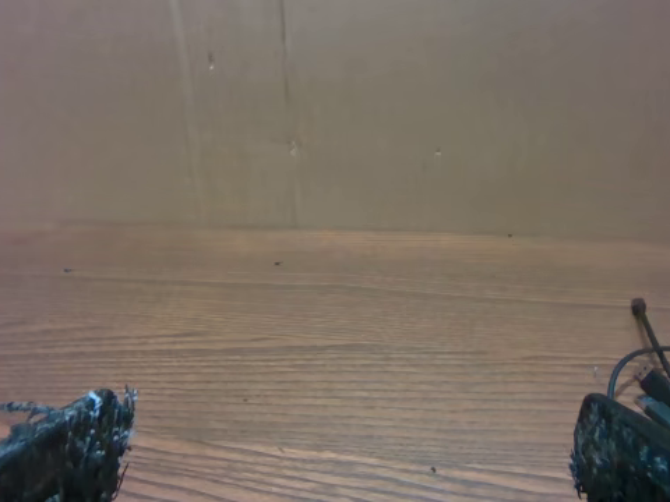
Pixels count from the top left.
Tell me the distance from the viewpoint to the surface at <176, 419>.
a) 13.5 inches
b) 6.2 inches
a
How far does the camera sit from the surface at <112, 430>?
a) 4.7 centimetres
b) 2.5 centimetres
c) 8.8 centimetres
c
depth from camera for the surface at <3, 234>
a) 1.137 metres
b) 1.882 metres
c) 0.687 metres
c
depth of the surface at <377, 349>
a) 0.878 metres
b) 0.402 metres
b
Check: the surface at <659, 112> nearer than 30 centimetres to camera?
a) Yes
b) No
b
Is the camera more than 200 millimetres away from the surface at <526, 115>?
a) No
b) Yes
b
